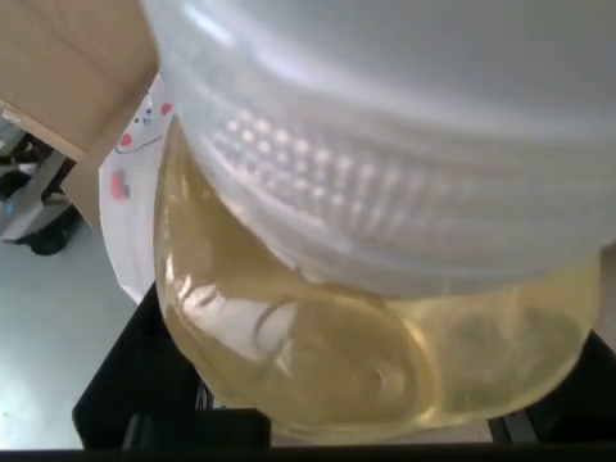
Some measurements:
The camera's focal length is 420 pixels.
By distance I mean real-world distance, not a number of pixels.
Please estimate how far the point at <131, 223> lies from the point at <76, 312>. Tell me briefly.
Somewhere around 55.6 in.

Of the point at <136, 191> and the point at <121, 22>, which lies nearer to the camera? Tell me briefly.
It looks like the point at <136, 191> is nearer.

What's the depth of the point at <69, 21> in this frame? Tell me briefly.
I'd estimate 22.3 in.

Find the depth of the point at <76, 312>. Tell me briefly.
About 60.9 in.

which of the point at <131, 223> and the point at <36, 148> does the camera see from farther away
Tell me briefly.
The point at <36, 148> lies farther out.

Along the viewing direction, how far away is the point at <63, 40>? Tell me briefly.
It's roughly 22.6 in from the lens.

